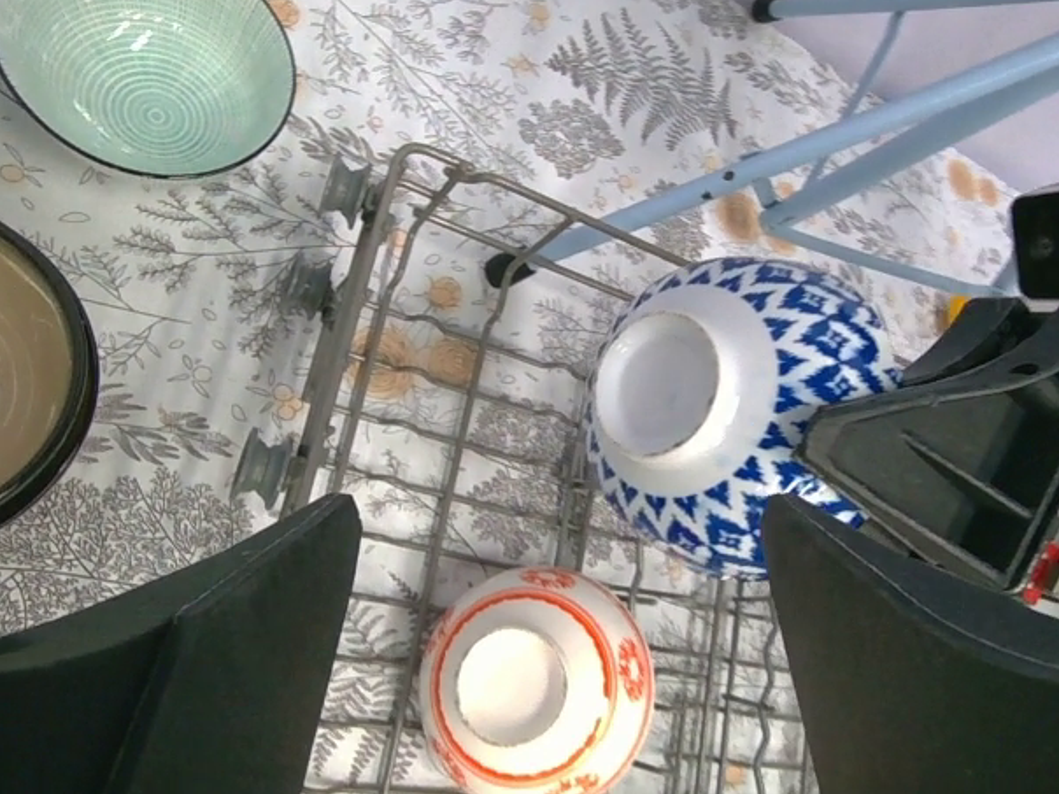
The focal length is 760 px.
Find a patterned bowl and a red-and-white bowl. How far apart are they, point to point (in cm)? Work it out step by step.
Patterned bowl: pixel (146, 63), depth ≈ 34.5 cm
Red-and-white bowl: pixel (537, 668), depth ≈ 31.4 cm
Difference across the image ≈ 32.4 cm
Depth difference = 34.5 - 31.4 = 3.1 cm
Total distance = √(difference across the image² + depth difference²) = √(32.4² + 3.1²) = 32.5 cm
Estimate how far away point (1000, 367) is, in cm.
23.5
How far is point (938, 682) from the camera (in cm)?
8.0
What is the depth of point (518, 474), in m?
0.423
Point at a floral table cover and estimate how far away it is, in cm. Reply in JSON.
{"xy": [600, 83], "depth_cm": 50.3}
